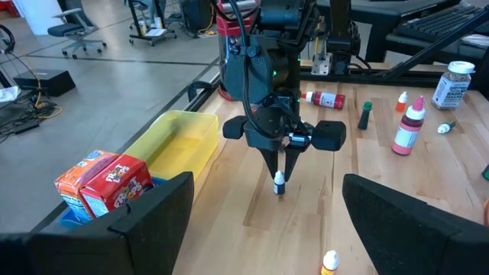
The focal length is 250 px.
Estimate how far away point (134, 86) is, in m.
2.41
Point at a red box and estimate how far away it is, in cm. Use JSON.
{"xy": [121, 182], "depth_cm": 30.4}
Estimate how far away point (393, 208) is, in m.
0.07
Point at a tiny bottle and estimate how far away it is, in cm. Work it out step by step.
Position in the image: (413, 118)
Edges: (400, 153), (421, 95)
Size in the image = √((421 − 400)² + (153 − 95)²) = 62 px
True size ≈ 10.0 cm
Distance = focal length × true size ÷ size in the image = 250 × 10.0 ÷ 62 = 40.3 cm
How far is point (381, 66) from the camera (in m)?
0.64
